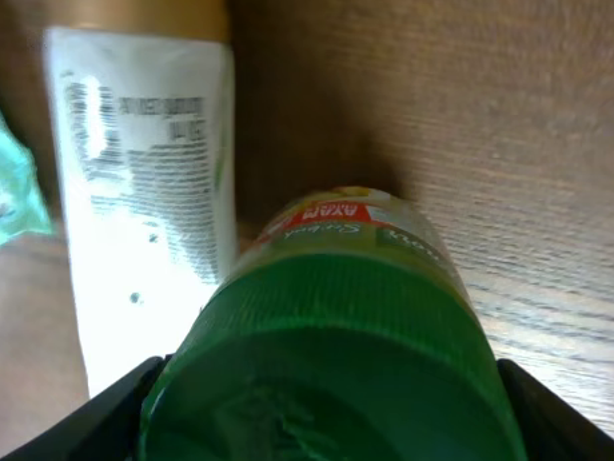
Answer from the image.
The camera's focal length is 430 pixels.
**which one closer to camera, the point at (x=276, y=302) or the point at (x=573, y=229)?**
the point at (x=276, y=302)

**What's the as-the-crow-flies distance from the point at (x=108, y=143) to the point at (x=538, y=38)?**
approx. 13.4 centimeters

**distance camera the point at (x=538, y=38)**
approx. 13.5 centimeters

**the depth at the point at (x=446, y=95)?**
approx. 14.5 centimeters

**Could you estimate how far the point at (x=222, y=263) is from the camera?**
approx. 14.2 centimeters

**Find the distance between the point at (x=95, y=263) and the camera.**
approx. 14.4 centimeters

